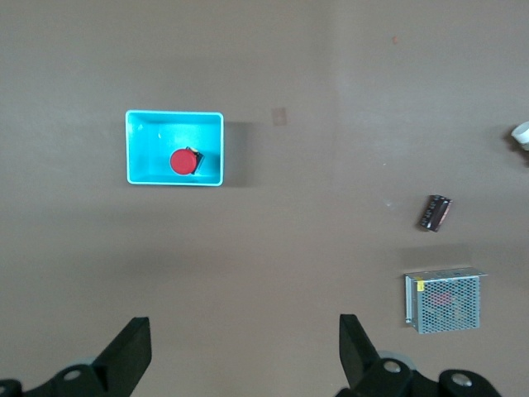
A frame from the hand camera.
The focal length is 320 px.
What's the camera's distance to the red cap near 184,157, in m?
approximately 0.47 metres
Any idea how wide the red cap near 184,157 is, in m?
approximately 0.04 metres
